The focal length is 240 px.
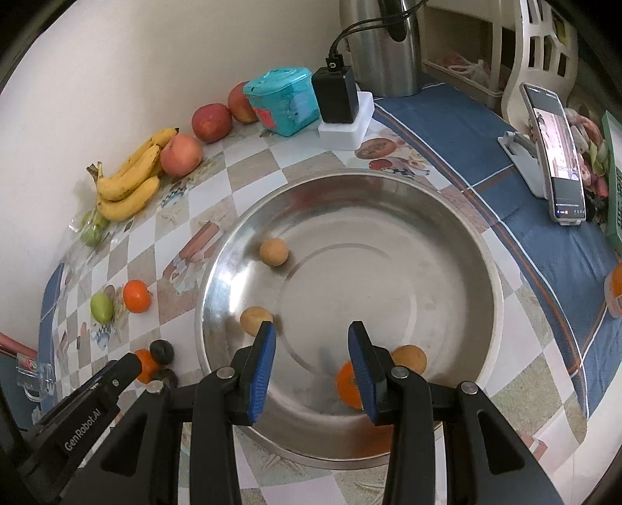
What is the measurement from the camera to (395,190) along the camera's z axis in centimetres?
18.9

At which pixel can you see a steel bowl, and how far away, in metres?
[491, 272], 0.132 metres

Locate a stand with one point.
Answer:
(526,164)

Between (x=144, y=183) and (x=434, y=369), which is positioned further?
(x=144, y=183)

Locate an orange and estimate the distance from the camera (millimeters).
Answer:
(344, 385), 137 millimeters

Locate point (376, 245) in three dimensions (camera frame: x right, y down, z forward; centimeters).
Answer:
(5.8, -1.9, 20.0)

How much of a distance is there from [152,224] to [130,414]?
12.95 inches

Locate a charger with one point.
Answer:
(336, 97)

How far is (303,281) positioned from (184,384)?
0.156 m

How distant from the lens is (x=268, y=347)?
3.95 inches

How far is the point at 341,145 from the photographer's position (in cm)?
25.8

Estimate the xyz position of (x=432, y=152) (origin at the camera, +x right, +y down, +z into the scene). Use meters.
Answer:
(0.144, -0.134, 0.228)

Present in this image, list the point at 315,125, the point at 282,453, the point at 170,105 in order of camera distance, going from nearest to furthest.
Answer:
the point at 282,453, the point at 315,125, the point at 170,105

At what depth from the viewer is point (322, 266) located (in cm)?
20.6

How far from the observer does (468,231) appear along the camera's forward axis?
149mm

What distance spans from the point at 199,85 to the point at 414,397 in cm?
52.5

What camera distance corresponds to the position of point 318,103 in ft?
0.728

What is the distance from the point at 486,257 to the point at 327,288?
13.0 centimetres

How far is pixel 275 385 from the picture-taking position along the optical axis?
171 mm

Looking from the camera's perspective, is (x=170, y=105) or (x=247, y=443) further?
(x=170, y=105)

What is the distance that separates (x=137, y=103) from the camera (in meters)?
0.285
